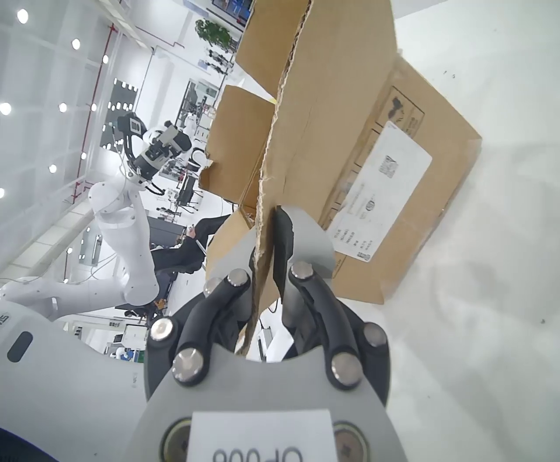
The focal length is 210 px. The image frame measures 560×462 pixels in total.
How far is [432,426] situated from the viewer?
0.197 m

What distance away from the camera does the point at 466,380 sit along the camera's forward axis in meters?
0.188

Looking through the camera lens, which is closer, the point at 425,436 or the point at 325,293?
the point at 325,293

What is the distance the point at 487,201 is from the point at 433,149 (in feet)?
0.278

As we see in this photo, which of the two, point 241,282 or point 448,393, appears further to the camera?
point 448,393

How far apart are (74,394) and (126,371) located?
0.338 feet

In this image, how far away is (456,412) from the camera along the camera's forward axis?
18.5 centimetres

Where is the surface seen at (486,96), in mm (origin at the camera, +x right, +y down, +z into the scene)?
(272, -160, 237)

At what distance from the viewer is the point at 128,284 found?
0.596 m

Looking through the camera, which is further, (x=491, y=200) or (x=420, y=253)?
(x=420, y=253)

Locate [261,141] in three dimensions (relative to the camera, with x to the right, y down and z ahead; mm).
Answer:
(-24, -157, 408)

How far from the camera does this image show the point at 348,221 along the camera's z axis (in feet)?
0.753

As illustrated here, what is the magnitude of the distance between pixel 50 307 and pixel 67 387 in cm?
22.6

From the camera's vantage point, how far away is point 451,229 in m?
0.242

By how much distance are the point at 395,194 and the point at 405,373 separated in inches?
8.56

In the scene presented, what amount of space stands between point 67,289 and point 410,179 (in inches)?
30.77

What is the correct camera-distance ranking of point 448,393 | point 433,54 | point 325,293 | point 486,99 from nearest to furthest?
point 325,293
point 448,393
point 486,99
point 433,54

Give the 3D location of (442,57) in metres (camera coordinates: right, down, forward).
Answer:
(0.270, -0.262, 0.301)

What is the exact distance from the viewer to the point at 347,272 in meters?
0.258

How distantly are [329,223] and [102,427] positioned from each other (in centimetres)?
55.4

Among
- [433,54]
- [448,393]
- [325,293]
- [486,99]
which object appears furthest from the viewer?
[433,54]

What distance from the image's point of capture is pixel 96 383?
400mm

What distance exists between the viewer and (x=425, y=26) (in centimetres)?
34.0
